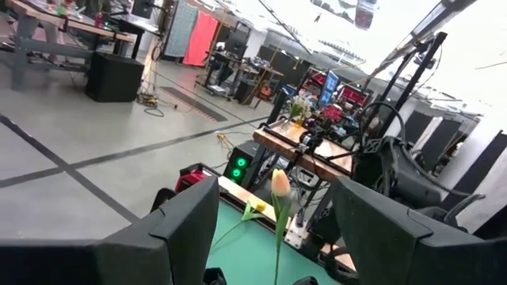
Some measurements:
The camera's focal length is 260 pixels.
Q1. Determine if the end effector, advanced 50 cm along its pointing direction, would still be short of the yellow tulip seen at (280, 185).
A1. no

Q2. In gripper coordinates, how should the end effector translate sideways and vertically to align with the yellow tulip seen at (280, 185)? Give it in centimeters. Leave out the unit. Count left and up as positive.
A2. -3.1, -15.1

